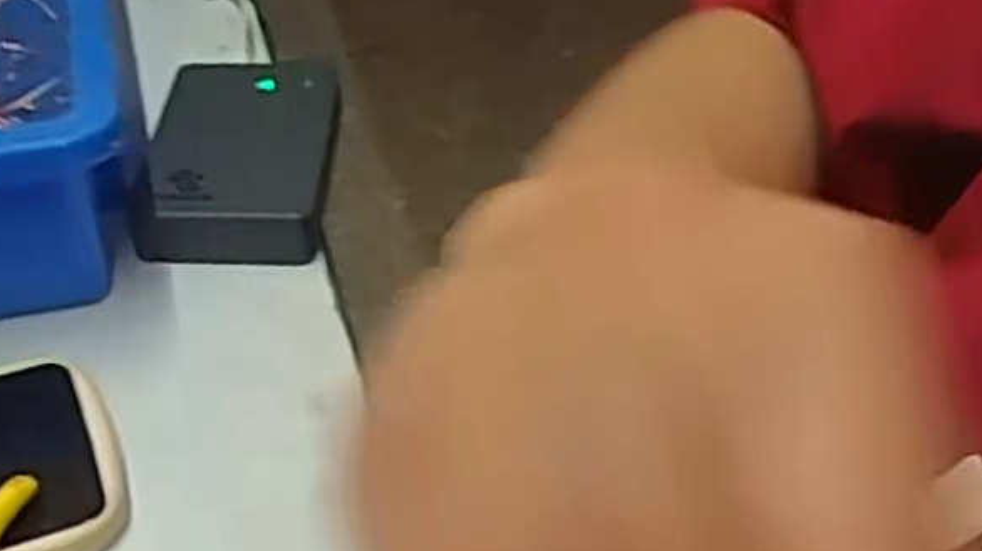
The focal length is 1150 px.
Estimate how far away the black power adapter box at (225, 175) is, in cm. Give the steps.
Opposite edges: (144, 163), (333, 163)
Physical size ≈ 7.3 cm
Size in pixels = 333 − 144 = 189 px
Distance = focal length × physical size / size in pixels = 1150 × 7.3 / 189 = 44.4 cm
